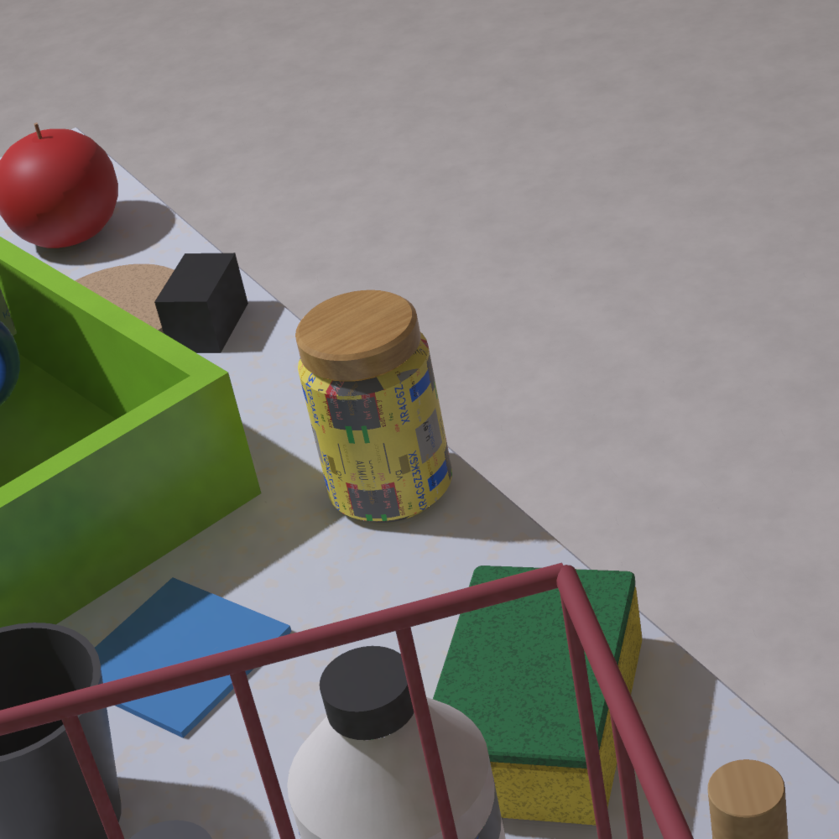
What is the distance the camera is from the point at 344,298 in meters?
0.861

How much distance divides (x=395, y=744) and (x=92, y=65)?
280.0 centimetres

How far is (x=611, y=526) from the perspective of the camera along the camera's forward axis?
198.9 centimetres

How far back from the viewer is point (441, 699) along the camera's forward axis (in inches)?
28.47

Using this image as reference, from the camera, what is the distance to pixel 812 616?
1827 mm

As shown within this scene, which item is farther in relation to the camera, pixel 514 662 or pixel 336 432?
pixel 336 432

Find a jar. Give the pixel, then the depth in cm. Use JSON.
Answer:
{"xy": [373, 405], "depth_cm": 83.3}

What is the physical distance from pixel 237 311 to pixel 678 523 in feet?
3.340

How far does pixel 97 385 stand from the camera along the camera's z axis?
3.221 ft

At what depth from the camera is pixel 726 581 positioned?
6.198 ft

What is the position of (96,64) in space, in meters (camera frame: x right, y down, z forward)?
(-0.574, -0.630, 3.231)

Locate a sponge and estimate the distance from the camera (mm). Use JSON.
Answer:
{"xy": [536, 692], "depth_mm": 718}

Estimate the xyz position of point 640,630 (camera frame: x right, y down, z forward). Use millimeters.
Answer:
(95, 90, 780)

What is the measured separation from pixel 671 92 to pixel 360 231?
0.558 meters

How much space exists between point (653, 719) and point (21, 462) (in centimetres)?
39.0

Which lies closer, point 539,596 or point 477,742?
point 477,742

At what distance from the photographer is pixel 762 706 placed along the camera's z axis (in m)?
1.741

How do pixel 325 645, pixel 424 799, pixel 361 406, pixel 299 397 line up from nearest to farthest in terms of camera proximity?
pixel 325 645 → pixel 424 799 → pixel 361 406 → pixel 299 397

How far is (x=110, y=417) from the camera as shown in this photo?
98.8 centimetres
